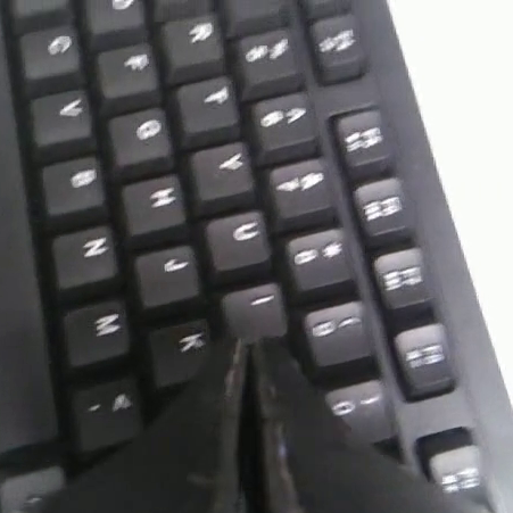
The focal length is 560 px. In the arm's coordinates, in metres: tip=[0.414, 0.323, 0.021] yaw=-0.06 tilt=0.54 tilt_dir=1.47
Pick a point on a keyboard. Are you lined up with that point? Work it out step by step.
Keyboard: pixel (180, 175)
Where the gripper would land: (245, 401)
Gap right in the image ≈ -0.018 m
Gap up in the image ≈ 0.057 m
Image right, in the arm's axes = (cos(yaw), sin(yaw)) = (cos(-0.06), sin(-0.06)) = (0.998, -0.060)
Image up, in the arm's axes = (-sin(yaw), cos(yaw)) = (0.060, 0.998)
Move = gap right × image right + gap up × image up = -0.018 × (0.998, -0.060) + 0.057 × (0.060, 0.998) = (-0.015, 0.058) m
Target = tip + move = (0.414, 0.323) + (-0.015, 0.058) = (0.399, 0.381) m
Length of the move = √((-0.015)² + 0.058²) = 0.060 m
Lined up (within 0.02 m)? 0.060 ≥ 0.02, so no
